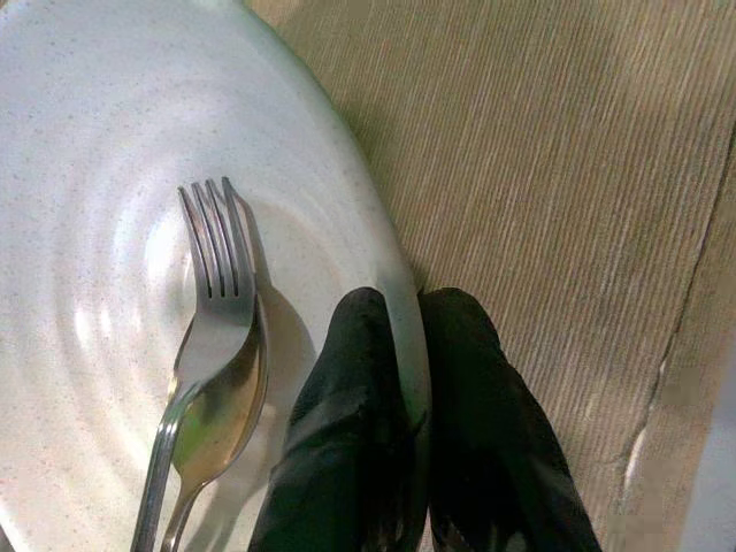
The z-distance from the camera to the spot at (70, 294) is 15 centimeters.
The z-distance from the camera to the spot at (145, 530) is 14 centimeters.
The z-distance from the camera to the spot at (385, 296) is 7 centimeters.
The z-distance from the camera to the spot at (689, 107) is 11 centimeters.
